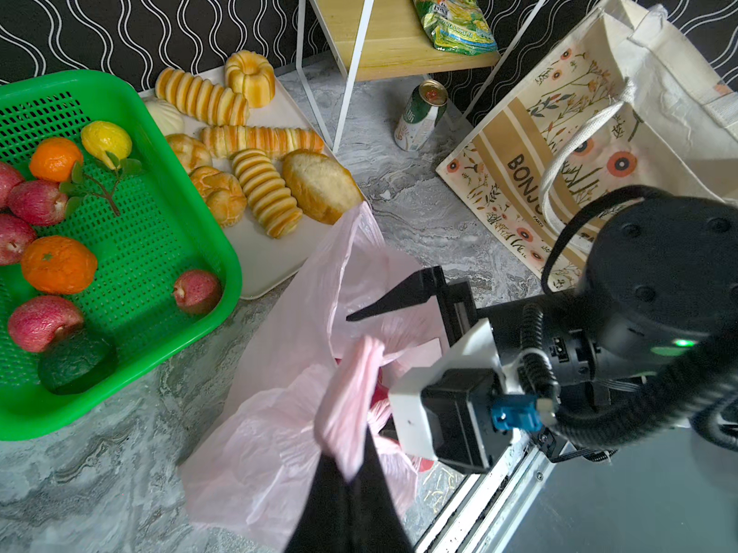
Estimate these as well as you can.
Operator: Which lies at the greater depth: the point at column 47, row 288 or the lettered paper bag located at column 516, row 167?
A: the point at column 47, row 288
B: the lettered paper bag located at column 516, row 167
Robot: B
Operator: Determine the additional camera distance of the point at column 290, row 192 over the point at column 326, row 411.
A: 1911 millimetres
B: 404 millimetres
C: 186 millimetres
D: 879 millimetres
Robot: B
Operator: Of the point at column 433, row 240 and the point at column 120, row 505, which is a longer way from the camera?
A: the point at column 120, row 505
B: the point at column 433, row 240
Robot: B
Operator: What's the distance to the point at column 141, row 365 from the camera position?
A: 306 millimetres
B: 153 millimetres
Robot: A
